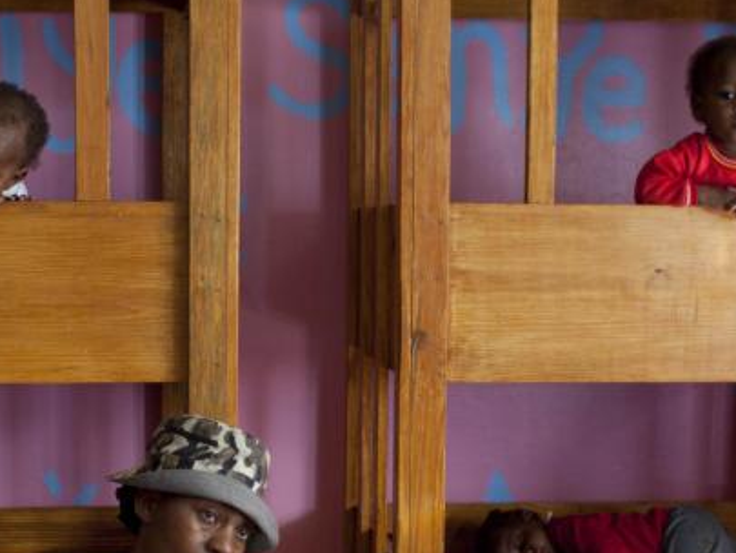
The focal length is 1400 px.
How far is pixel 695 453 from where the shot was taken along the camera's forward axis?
327cm

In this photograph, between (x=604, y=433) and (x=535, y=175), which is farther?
(x=604, y=433)

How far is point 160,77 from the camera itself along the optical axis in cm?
302

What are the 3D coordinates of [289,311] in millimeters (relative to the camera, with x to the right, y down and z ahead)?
(-172, 78, 3080)

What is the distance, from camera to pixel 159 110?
303 centimetres

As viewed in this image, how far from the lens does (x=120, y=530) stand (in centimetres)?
276

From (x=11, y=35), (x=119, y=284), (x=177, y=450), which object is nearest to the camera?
(x=177, y=450)

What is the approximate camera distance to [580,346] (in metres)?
2.35

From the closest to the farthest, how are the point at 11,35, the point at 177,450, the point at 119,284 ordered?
the point at 177,450, the point at 119,284, the point at 11,35

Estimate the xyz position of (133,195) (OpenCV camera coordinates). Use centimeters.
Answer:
(-51, -18, 302)

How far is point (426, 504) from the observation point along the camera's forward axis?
7.62 feet

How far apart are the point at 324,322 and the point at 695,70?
0.95 metres

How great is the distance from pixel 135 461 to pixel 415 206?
1069 mm

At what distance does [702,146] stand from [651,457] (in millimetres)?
999

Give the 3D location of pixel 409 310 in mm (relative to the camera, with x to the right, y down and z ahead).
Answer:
(66, 55, 2285)

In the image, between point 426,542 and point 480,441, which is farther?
point 480,441

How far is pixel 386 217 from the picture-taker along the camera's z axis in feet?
8.33

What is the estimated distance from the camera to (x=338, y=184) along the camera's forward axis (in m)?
3.09

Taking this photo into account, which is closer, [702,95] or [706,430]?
[702,95]

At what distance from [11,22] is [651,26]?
139 centimetres

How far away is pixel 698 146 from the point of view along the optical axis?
8.16ft

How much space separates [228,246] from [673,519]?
1.17 metres

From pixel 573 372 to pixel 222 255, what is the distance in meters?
0.61
